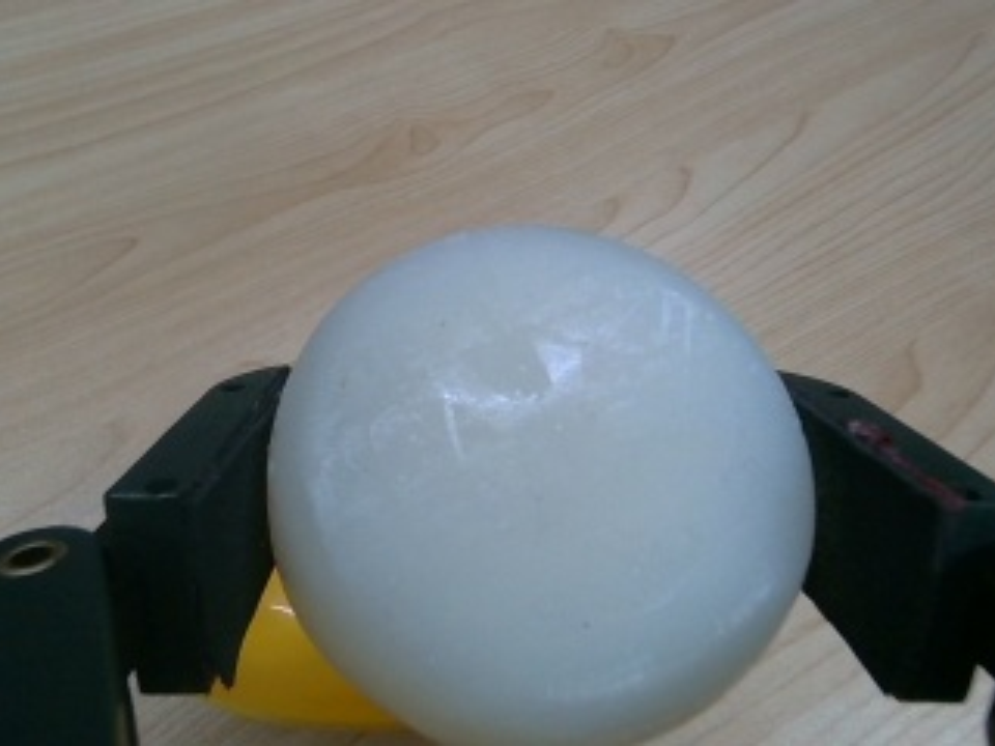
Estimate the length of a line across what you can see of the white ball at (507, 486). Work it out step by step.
Actual size ~ 6.2 cm
Edge pixels: (272, 486), (809, 486)
Size in pixels = 809 - 272 = 537 px
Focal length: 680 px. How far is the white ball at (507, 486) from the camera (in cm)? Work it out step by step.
Depth = focal length * actual size / size in pixels = 680 * 6.2 / 537 = 7.9 cm
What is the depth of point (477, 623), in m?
0.068
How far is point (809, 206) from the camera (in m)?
0.246
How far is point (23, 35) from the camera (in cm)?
25.9
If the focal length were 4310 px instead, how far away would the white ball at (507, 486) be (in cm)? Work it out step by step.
Depth = focal length * actual size / size in pixels = 4310 * 6.2 / 537 = 49.8 cm
